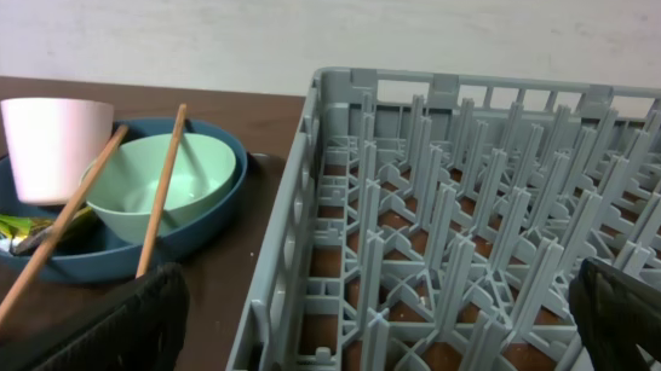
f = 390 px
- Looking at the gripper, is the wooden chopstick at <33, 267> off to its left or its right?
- left
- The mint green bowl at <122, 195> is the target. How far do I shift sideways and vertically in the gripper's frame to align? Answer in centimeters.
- left 22.5 cm, down 10.8 cm
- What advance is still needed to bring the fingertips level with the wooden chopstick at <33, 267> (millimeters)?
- approximately 107 mm
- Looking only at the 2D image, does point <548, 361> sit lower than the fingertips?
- yes
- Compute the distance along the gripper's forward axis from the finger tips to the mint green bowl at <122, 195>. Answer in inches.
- approximately 8.9 in
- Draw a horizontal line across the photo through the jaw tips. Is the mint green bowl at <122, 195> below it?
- no
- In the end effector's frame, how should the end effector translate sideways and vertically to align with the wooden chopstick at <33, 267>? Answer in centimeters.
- left 20.1 cm, down 8.7 cm
